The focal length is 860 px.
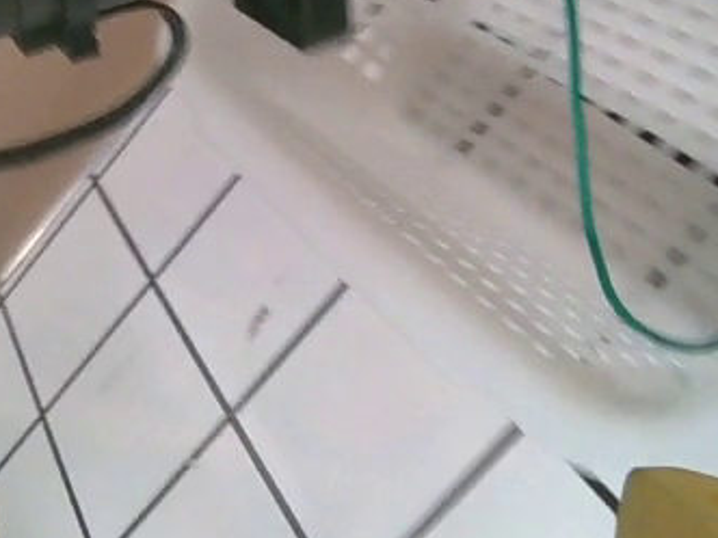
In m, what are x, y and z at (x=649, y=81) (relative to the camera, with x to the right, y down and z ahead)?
(0.105, -0.069, 0.315)

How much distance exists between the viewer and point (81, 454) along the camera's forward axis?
43.3 centimetres

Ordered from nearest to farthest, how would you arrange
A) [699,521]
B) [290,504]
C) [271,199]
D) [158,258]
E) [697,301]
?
1. [699,521]
2. [271,199]
3. [697,301]
4. [290,504]
5. [158,258]

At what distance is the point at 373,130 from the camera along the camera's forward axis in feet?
1.276

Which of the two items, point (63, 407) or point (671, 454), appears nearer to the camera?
point (671, 454)

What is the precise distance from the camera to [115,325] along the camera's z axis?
0.451 meters

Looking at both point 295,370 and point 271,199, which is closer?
point 271,199

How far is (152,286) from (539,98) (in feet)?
0.724

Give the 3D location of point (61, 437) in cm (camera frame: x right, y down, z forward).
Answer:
(-15.7, 8.9, 44.7)

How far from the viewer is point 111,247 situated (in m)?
0.476

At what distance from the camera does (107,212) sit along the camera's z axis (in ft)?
1.606

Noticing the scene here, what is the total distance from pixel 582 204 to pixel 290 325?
13.7cm

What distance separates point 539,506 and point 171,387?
191 mm

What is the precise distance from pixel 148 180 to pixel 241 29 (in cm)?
17.2

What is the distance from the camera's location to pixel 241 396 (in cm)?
38.4

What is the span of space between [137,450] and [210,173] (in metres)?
0.145

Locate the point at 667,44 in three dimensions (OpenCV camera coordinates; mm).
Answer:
(112, -82, 315)

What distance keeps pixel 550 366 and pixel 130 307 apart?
0.988ft

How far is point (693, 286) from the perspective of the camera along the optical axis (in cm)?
28.6

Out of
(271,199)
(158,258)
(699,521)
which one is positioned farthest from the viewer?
(158,258)

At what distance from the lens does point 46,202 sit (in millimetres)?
533

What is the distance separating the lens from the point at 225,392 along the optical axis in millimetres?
390

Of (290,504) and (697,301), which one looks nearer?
(697,301)
